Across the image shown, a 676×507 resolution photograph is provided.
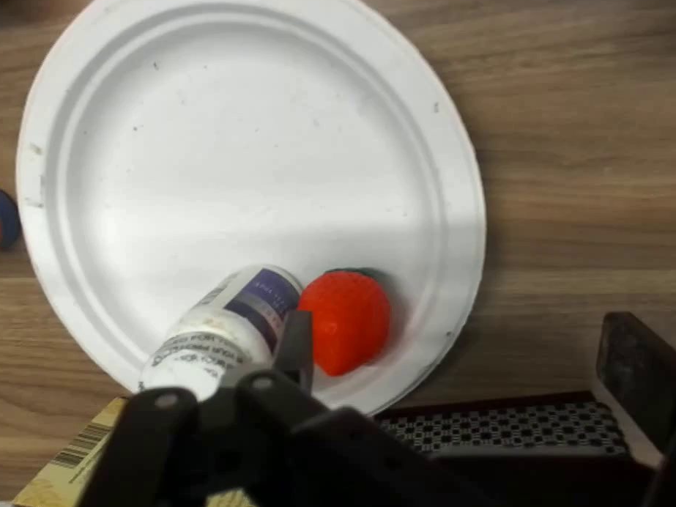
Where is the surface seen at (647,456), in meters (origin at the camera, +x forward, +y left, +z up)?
(0.259, -0.152, -0.100)

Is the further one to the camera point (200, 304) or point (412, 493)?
point (200, 304)

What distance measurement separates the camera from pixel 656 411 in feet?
0.419

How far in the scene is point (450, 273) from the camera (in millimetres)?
229

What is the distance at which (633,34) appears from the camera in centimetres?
20.3

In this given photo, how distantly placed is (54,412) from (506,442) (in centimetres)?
26.1

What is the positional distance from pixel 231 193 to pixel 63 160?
0.077 meters

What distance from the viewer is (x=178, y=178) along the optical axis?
10.21 inches

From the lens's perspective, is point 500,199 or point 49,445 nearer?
point 500,199

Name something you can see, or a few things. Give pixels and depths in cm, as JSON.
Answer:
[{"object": "bottle", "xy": [216, 333], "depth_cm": 19.5}, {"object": "strawberry", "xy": [348, 322], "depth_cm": 21.6}]

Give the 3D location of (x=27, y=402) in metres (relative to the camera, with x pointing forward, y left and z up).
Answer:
(0.328, 0.185, -0.089)

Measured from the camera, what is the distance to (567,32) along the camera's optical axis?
207mm

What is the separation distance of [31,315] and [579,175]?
293 mm

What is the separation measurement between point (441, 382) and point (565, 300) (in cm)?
7.2

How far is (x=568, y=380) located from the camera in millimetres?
253

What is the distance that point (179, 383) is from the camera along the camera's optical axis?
0.191 m

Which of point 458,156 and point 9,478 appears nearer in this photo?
point 458,156

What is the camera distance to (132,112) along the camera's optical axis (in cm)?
25.2
